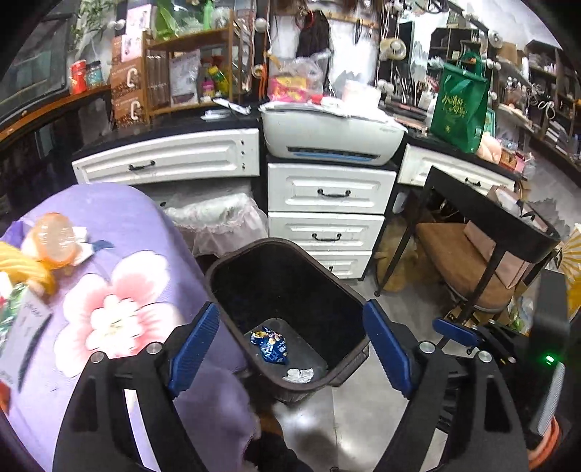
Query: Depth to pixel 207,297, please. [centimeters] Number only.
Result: 24.9
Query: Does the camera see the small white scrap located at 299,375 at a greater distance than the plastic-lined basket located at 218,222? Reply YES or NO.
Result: NO
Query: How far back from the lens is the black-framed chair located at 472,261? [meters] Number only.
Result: 0.578
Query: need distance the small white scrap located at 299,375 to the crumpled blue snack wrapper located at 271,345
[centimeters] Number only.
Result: 11.2
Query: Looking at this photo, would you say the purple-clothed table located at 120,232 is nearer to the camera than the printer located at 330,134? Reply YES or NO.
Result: YES
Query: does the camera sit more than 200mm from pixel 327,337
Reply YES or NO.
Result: YES
